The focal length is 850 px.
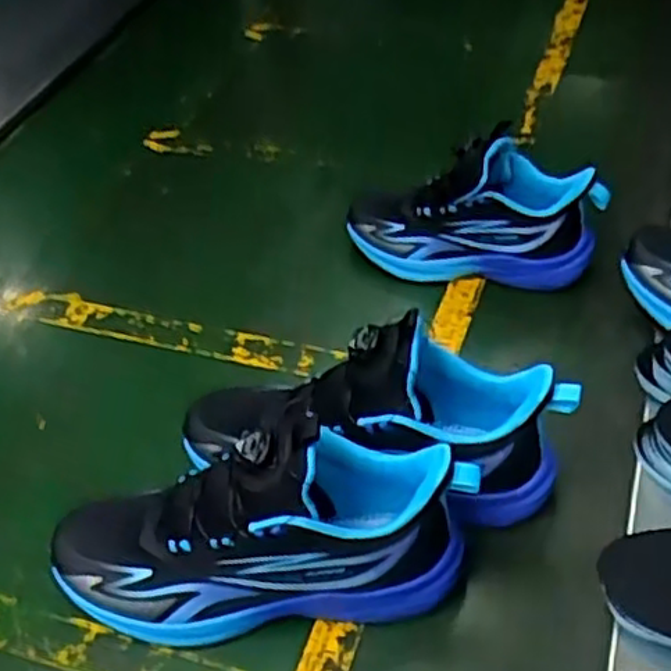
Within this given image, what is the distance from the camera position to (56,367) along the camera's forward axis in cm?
77.5

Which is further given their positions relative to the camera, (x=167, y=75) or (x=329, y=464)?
(x=167, y=75)

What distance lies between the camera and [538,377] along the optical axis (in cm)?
56.7

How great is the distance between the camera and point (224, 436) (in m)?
0.635

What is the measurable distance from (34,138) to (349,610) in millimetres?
761

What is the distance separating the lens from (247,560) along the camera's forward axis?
527mm

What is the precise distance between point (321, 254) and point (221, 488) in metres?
0.376

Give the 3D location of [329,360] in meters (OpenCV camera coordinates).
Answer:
(-0.005, 0.023, 0.764)

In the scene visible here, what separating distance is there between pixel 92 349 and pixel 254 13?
0.746m

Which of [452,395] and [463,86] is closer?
[452,395]

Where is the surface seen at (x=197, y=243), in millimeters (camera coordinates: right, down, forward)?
(-142, -94, 894)

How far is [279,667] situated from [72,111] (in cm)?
78.7

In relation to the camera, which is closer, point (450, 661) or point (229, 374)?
point (450, 661)

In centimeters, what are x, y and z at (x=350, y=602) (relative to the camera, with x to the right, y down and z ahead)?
(1.0, 17.7, 55.0)

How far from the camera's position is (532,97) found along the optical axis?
3.452 feet

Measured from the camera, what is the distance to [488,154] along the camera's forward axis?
2.397 ft

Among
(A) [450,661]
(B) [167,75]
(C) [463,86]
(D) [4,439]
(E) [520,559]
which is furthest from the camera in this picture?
(C) [463,86]

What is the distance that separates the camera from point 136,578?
553mm

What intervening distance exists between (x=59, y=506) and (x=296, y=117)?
0.849 meters

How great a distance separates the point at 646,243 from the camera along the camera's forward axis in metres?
0.718

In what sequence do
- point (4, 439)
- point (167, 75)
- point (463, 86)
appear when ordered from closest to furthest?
1. point (4, 439)
2. point (167, 75)
3. point (463, 86)

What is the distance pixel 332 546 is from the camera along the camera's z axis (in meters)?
0.514

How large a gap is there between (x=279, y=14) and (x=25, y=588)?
995 mm
